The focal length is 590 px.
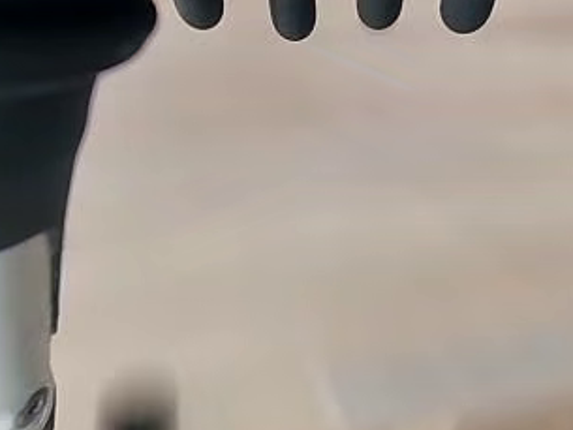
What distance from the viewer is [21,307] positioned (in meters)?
0.080

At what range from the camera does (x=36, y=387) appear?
0.094m

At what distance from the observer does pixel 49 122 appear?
0.064m

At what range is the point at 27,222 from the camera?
7.1cm

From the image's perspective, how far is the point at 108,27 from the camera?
6.0 centimetres

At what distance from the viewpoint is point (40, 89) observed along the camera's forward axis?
5.9 centimetres

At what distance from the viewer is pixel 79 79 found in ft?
0.209

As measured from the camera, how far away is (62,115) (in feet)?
0.212

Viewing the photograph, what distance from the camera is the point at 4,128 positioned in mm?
60
